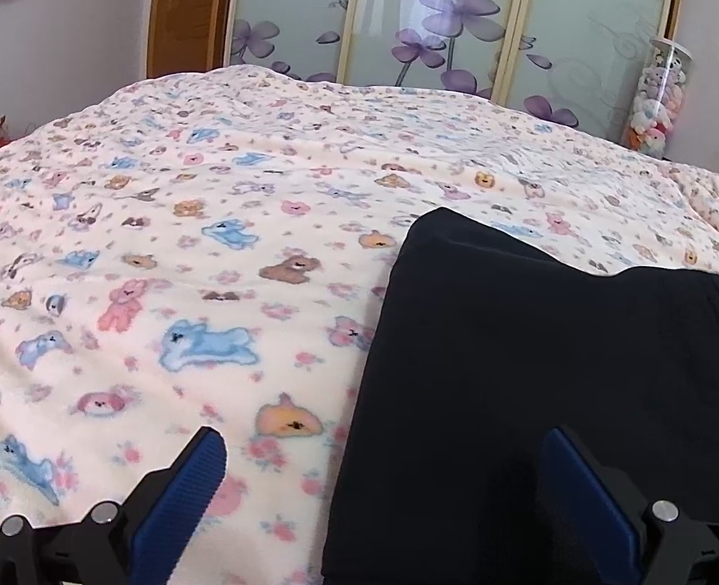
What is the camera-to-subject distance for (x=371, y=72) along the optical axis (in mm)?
1848

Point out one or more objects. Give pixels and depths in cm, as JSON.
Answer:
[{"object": "blanket", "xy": [136, 290], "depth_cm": 20.7}, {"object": "black pants", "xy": [544, 416], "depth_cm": 13.9}]

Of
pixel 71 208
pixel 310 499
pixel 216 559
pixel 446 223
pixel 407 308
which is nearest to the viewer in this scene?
pixel 216 559

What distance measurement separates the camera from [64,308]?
0.635 ft

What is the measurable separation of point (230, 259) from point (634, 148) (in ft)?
6.806

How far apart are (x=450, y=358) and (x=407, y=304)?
40 mm

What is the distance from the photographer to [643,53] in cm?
139.8

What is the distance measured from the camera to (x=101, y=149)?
0.431 meters

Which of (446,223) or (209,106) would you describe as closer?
(446,223)

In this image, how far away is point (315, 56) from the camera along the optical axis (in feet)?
6.076

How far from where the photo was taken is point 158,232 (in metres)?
0.276

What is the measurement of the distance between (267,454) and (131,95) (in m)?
0.805

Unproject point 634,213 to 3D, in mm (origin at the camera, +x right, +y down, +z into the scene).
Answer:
(440, -139, 501)

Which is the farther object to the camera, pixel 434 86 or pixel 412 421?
pixel 434 86

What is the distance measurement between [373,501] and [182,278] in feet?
0.600

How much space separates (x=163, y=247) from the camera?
0.263 meters

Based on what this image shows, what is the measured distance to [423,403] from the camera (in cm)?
14.9

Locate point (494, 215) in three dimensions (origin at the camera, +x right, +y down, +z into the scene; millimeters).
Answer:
(133, -79, 365)
